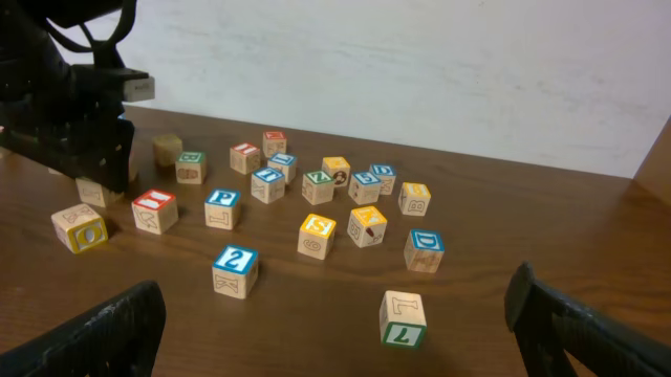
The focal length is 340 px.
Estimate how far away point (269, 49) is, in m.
0.55
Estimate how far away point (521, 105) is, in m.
0.58
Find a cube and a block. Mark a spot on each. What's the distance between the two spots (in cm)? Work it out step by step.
Cube: at (402, 309), depth ~ 26.7 cm
Block: at (236, 263), depth ~ 28.3 cm
Gap across the image ~ 13.9 cm
Depth gap = 28.3 - 26.7 = 1.6 cm
Distance = sqrt(gap across the image**2 + depth gap**2) = sqrt(13.9**2 + 1.6**2) = 14.0 cm
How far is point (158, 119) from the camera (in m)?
0.57
